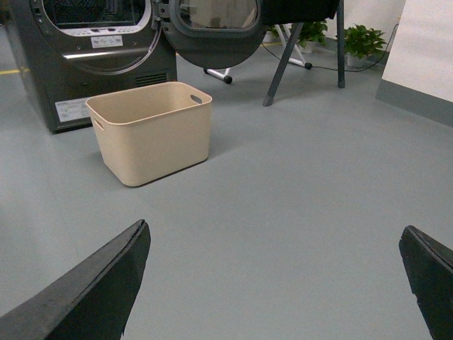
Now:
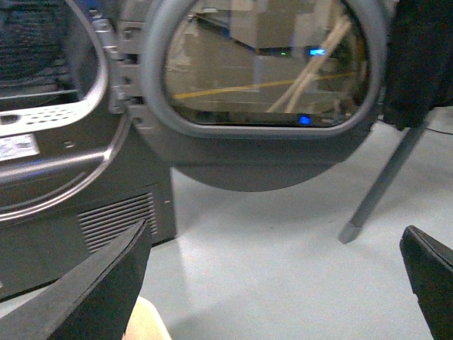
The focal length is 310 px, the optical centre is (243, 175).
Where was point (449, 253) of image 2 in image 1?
on the gripper
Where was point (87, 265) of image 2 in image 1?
on the gripper
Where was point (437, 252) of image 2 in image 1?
on the gripper
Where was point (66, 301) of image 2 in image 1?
on the gripper
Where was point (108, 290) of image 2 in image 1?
on the gripper
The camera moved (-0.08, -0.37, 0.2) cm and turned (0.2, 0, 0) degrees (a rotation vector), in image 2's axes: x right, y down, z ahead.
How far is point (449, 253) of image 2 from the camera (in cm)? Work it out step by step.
In image 1: it moves with the camera, so can't triangulate
Depth ≈ 8.4 cm
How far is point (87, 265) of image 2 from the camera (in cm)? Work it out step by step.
In image 1: it moves with the camera, so can't triangulate
Depth ≈ 7.6 cm
